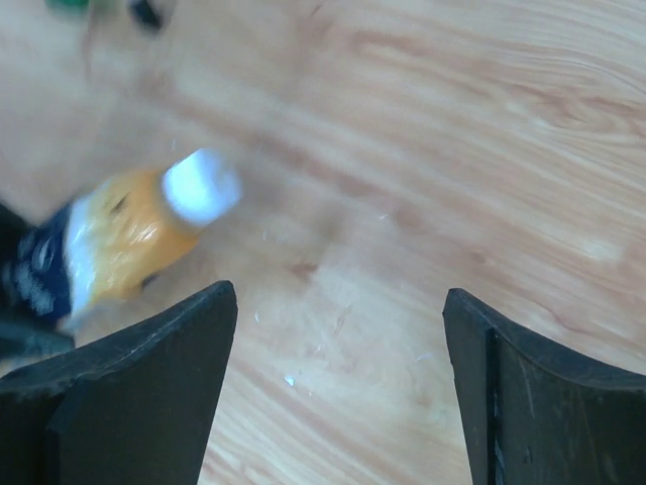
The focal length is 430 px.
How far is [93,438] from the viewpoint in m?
0.07

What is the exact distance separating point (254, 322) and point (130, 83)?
22.6 cm

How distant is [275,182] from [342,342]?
0.12 m

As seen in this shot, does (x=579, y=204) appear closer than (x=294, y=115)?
Yes

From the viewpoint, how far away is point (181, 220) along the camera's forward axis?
194mm

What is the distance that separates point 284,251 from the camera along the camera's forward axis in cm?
29.5

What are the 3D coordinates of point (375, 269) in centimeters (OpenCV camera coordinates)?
(3.4, 1.7, 27.1)

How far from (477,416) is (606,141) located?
0.21m

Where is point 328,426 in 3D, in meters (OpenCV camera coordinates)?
(0.004, 0.113, 0.267)

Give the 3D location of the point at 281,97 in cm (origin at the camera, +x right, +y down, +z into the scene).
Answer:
(-2.9, -10.4, 31.3)

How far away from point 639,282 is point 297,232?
0.20 m

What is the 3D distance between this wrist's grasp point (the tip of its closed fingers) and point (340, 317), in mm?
129

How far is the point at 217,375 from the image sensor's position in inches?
5.24

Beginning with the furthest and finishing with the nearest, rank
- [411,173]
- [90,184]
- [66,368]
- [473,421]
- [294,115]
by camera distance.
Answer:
[90,184] > [294,115] > [411,173] > [473,421] > [66,368]

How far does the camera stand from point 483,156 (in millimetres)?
257

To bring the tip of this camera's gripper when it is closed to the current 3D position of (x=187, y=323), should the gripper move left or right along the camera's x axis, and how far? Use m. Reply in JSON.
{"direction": "left", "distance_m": 0.039}

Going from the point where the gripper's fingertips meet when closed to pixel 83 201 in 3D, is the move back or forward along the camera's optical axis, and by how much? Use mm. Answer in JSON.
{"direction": "forward", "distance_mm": 44}

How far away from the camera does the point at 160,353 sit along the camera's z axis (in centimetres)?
9.7

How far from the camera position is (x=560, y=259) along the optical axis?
23.5cm

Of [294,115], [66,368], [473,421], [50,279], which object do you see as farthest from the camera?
[294,115]

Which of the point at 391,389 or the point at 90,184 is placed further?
the point at 90,184

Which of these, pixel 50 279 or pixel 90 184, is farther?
pixel 90 184

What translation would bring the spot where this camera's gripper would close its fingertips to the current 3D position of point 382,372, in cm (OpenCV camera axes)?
(3.0, 6.1, 11.1)

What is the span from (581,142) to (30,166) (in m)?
0.43

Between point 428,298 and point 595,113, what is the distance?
14.5cm

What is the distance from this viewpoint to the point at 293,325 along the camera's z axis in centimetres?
28.5

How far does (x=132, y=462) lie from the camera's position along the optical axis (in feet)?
0.28
